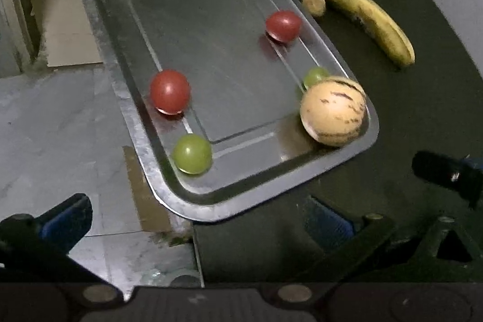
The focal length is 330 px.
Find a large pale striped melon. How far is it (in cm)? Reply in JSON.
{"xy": [332, 111], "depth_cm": 21.9}
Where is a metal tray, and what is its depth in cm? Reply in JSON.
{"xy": [225, 200], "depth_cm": 20.7}
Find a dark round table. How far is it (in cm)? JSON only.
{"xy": [417, 111], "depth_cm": 30.4}
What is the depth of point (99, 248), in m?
0.861
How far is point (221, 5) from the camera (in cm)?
32.4
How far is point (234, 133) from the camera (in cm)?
25.2
